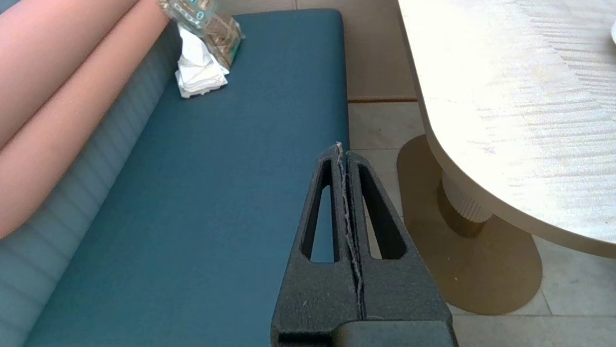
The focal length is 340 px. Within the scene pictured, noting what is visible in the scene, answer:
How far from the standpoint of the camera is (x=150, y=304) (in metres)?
0.599

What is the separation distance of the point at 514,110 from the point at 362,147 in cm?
111.2

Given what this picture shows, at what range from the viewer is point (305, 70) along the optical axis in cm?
106.4

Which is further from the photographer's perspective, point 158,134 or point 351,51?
point 351,51

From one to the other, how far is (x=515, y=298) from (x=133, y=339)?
3.241 feet

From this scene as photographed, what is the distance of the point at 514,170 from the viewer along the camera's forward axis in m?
0.320

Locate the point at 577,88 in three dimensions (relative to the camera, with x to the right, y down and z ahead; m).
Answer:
(0.319, -0.101, 0.400)

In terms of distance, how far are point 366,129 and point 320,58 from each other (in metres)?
0.554

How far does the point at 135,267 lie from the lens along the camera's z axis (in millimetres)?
652

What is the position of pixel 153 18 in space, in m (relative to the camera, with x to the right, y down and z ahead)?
(-0.410, -0.412, 0.906)

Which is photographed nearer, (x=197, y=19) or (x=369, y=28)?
(x=197, y=19)

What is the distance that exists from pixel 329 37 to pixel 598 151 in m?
1.003

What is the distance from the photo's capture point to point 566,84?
406 mm

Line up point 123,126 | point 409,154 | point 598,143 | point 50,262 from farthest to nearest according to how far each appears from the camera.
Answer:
point 409,154 > point 123,126 > point 50,262 > point 598,143

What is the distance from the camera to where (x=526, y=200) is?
29.8 cm

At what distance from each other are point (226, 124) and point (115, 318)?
51.4 cm

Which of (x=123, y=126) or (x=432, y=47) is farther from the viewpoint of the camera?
(x=123, y=126)

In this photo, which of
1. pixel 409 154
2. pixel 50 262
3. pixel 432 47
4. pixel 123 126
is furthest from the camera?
pixel 409 154

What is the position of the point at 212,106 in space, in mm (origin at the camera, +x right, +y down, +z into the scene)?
(-271, -192, 975)

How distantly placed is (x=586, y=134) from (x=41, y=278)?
2.875 ft

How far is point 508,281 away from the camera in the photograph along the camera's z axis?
1.019 metres

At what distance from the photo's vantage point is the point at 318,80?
3.357 ft

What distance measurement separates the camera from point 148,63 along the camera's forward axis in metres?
0.966
